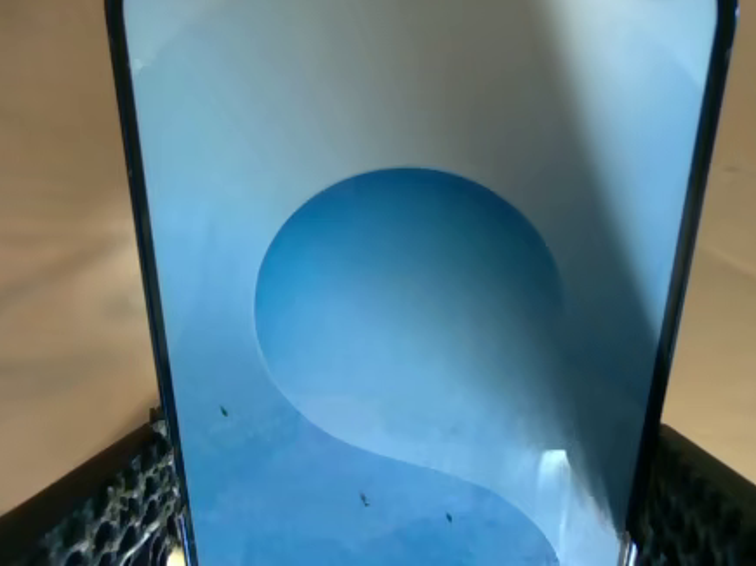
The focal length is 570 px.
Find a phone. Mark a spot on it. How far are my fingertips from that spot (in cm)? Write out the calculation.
Where the fingertips would meet: pixel (406, 453), depth ≈ 9.5 cm
Phone: pixel (419, 113), depth ≈ 7.2 cm
Forward = object depth − fingertip depth = 7.2 − 9.5 = -2.3 cm
Right of the fingertips ≈ 0.2 cm
Down from the fingertips ≈ -5.2 cm
Straight-line distance = √(forward² + right² + down²) = √((-2.3)² + 0.2² + (-5.2)²) = 5.7 cm
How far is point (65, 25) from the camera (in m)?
0.198
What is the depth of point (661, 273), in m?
0.078
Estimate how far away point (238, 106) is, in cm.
7.2
